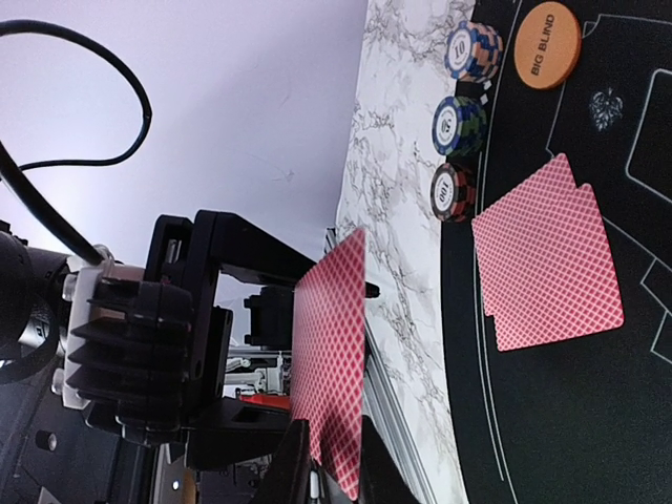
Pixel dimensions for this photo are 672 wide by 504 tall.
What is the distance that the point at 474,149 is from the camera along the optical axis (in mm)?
213

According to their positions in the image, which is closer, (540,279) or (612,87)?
(612,87)

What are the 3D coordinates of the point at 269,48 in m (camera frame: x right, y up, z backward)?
(-0.091, 0.315, -0.504)

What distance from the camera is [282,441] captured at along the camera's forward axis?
7.8cm

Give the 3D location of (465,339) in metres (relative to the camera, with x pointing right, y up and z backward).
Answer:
(0.092, -0.060, -0.224)

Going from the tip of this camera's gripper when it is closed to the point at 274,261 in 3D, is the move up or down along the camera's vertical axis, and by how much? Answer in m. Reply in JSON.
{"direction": "up", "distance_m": 0.047}

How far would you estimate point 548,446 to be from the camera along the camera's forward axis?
0.447 ft

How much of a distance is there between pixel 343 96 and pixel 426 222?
1.180ft

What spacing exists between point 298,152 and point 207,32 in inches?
10.23

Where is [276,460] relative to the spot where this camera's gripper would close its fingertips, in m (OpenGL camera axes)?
(-0.012, 0.005, 0.023)

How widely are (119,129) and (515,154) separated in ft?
1.992

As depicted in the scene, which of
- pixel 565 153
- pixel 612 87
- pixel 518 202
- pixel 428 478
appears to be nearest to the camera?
pixel 612 87

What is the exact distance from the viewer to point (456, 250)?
0.792ft

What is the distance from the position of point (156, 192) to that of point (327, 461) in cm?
63.4

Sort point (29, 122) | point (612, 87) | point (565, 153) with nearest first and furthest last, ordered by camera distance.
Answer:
point (612, 87), point (565, 153), point (29, 122)

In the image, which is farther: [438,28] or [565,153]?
[438,28]

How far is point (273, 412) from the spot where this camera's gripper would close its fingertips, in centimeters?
8.5

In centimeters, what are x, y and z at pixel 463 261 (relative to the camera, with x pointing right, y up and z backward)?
(9.2, -0.8, -23.3)

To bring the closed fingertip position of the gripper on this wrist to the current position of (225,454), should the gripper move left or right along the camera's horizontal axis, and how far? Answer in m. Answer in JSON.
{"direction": "left", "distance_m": 0.042}

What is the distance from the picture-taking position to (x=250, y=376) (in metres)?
1.354

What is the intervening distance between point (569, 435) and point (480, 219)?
137 millimetres

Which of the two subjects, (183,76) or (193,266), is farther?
(183,76)

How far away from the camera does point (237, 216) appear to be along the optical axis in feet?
0.476

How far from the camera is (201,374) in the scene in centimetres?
14.3

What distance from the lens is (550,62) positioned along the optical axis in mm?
138

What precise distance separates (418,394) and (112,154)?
24.12 inches

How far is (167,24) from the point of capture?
455 millimetres
